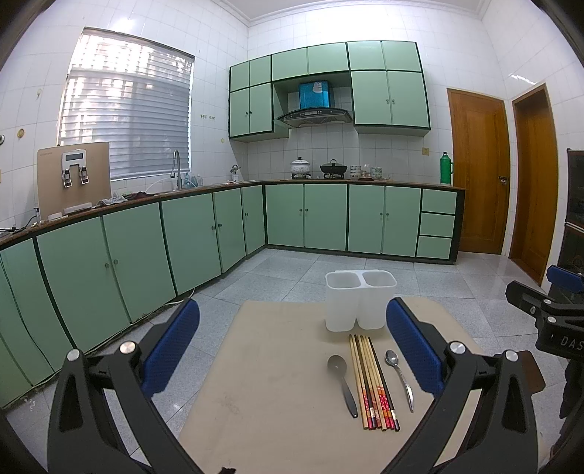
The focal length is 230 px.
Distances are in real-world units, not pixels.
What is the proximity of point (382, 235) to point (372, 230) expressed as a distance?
11.1 cm

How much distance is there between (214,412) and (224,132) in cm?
281.7

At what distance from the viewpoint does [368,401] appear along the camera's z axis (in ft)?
0.90

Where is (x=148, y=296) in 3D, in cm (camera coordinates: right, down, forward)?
(-91.0, 37.3, 119.9)

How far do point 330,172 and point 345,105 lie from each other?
925 millimetres

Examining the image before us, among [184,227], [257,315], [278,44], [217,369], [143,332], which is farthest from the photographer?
[278,44]

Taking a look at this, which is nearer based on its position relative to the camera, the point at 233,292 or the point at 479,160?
the point at 233,292

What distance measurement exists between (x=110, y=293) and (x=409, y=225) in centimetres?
240.9

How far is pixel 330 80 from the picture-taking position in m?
2.12

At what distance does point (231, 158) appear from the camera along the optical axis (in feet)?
8.86

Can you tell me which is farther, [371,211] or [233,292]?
[371,211]

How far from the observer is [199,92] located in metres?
2.00

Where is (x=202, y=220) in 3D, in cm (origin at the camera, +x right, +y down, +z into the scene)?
(-67.0, -12.2, 161.2)

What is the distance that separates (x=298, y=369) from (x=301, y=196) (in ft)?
6.80

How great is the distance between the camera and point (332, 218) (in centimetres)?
226.3

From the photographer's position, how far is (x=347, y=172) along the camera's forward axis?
2.41 metres

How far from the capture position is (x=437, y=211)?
1.82 metres

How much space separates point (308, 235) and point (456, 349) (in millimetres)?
2357

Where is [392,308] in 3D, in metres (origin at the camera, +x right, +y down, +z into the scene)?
(0.054, 0.038, 0.109)

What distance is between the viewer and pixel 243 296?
158.5 cm

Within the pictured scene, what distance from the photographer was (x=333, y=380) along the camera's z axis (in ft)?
1.10

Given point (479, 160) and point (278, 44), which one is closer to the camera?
point (479, 160)

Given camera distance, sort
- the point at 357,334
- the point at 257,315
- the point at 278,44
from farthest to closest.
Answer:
the point at 278,44, the point at 257,315, the point at 357,334
